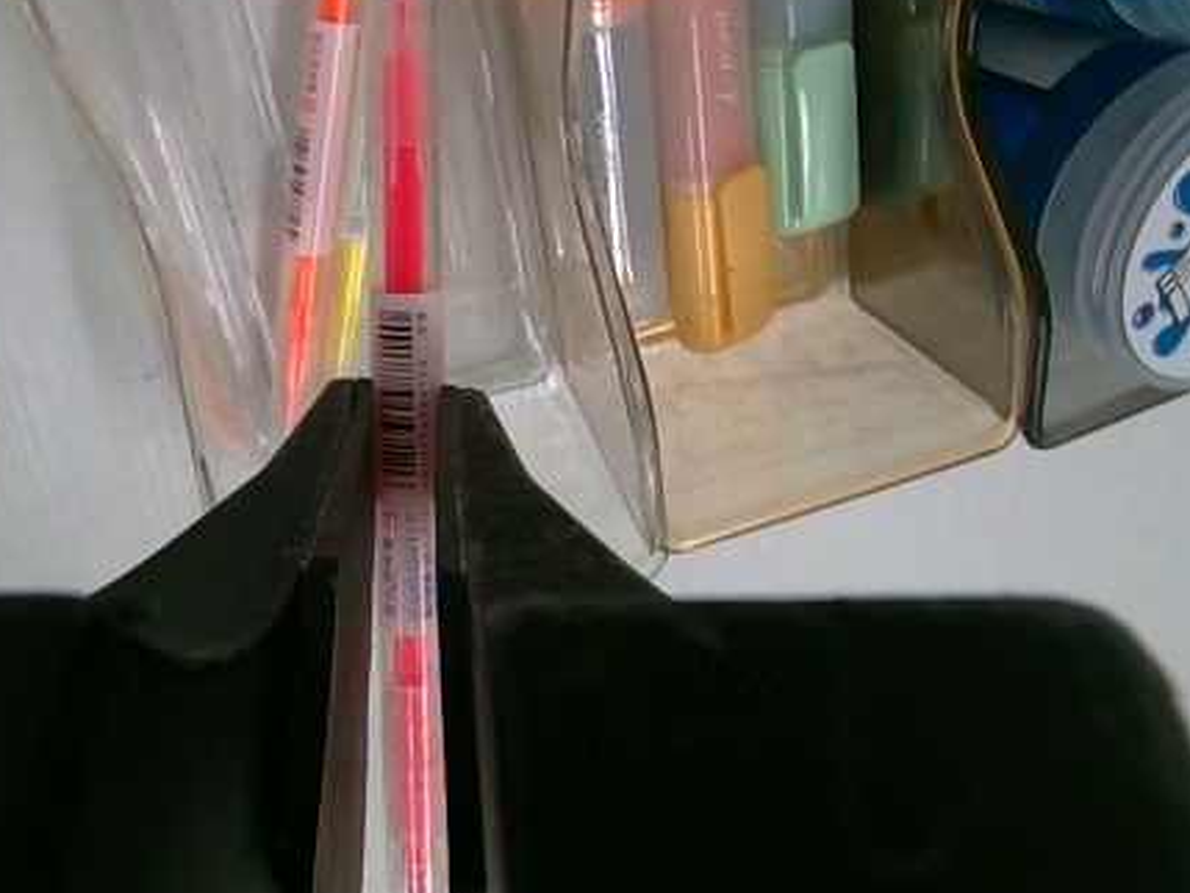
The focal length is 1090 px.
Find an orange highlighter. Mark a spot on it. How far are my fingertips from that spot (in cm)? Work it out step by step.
Where the fingertips would meet: at (414, 405), depth ≈ 14.9 cm
Orange highlighter: at (711, 173), depth ≈ 22.9 cm
Forward = object depth - fingertip depth = 22.9 - 14.9 = 8.0 cm
Right of the fingertips ≈ 5.9 cm
Down from the fingertips ≈ -4.0 cm
Distance = √(forward² + right² + down²) = √(8.0² + 5.9² + (-4.0)²) = 10.7 cm
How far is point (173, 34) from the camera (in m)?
0.211
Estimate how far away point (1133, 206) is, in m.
0.189
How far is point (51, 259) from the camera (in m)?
0.223
